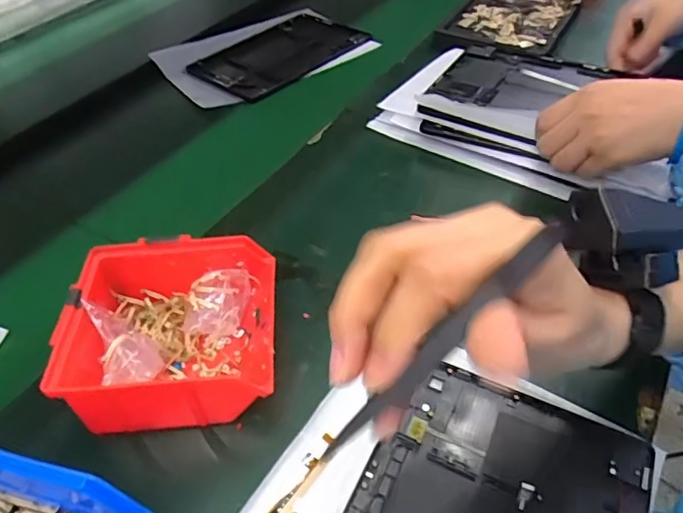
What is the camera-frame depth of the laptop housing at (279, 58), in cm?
75.0
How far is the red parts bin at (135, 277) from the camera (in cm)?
36.4
